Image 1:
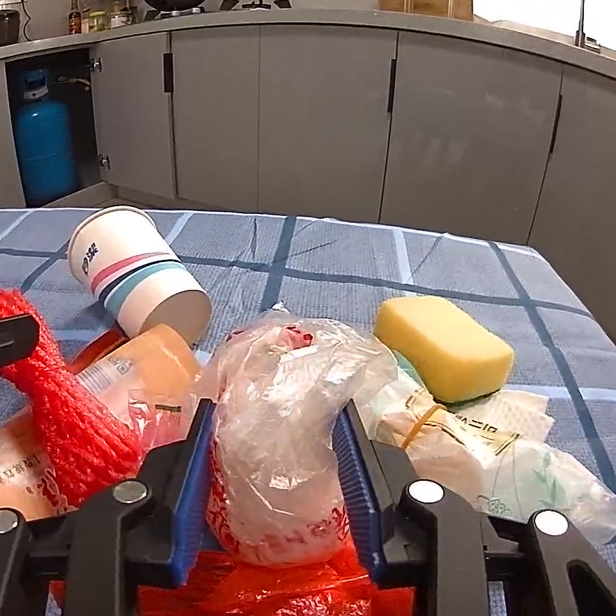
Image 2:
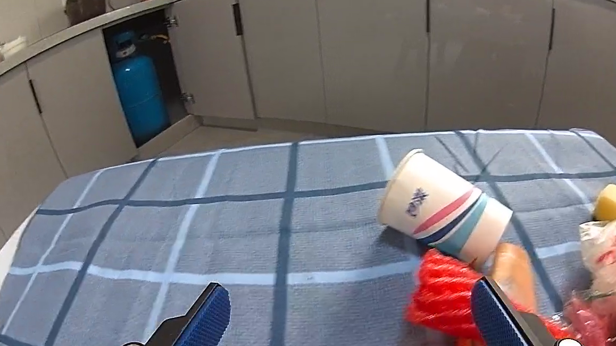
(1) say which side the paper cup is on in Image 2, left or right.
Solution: Right
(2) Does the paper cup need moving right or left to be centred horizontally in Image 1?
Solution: Right
